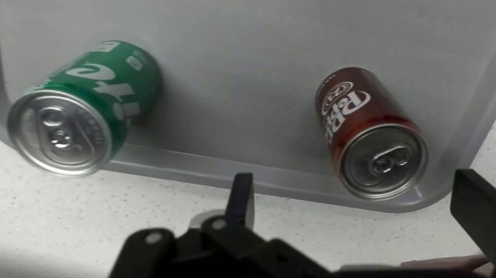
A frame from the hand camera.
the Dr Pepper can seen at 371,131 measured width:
5.0 centimetres
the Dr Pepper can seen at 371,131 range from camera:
21.2 centimetres
